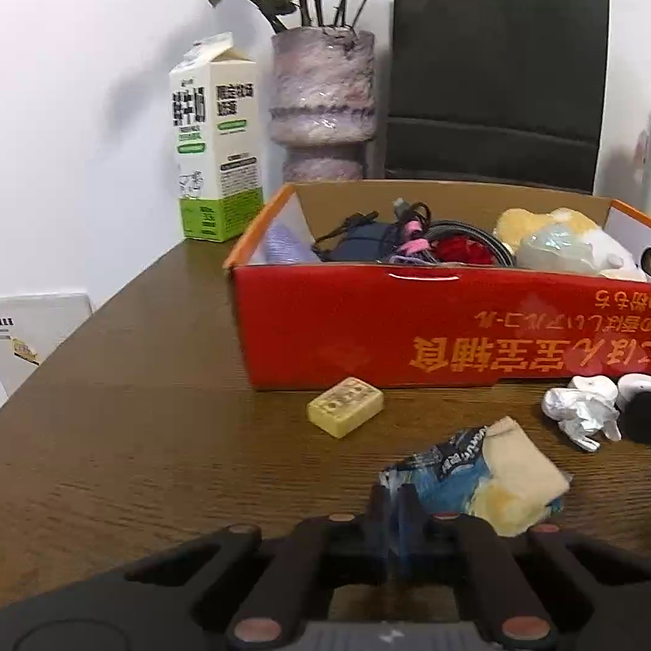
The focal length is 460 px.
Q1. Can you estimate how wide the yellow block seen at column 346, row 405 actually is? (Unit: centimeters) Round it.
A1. The yellow block seen at column 346, row 405 has a width of 3 centimeters.

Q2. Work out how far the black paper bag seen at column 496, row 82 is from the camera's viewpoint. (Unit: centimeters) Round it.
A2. Seen from the camera, the black paper bag seen at column 496, row 82 lies at a depth of 43 centimeters.

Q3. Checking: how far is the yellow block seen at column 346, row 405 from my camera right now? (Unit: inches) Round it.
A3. In camera coordinates, the yellow block seen at column 346, row 405 has a depth of 8 inches.

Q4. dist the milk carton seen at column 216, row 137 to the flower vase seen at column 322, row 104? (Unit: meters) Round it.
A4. The segment joining the milk carton seen at column 216, row 137 and the flower vase seen at column 322, row 104 has a length of 0.13 meters.

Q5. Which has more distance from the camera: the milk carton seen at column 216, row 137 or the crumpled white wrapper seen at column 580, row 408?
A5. Looking at the crumpled white wrapper seen at column 580, row 408 and the milk carton seen at column 216, row 137, the one further back is the milk carton.

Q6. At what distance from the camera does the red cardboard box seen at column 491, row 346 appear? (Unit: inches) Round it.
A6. The distance between the lens and the red cardboard box seen at column 491, row 346 is 9 inches.

